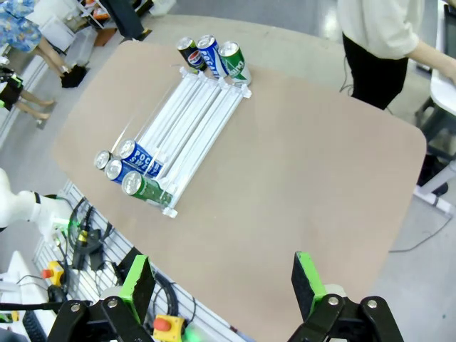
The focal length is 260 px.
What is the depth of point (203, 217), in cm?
59.6
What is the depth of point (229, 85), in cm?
67.5
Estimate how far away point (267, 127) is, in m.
0.614
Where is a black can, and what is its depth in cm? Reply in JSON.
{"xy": [186, 45], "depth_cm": 64.2}
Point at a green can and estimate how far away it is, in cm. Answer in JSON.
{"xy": [138, 187], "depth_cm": 50.8}
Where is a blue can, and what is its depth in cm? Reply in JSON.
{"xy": [116, 169], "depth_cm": 54.0}
